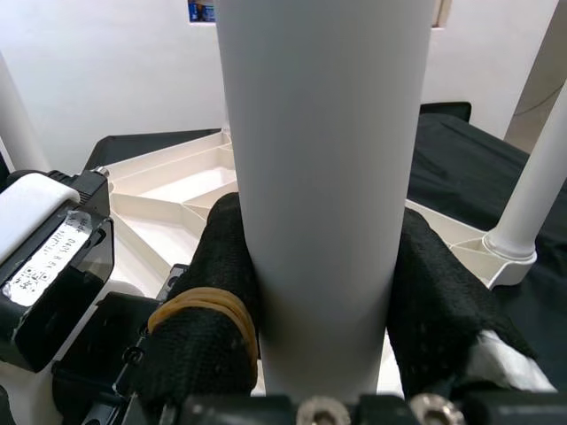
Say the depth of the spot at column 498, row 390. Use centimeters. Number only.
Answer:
6.0
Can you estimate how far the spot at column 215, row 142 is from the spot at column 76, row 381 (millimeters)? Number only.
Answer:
522
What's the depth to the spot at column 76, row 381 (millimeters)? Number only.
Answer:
119
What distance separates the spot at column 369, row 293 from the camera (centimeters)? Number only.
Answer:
6.8
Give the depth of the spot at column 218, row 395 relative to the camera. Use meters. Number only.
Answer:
0.062
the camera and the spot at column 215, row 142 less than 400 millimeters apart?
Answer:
No.
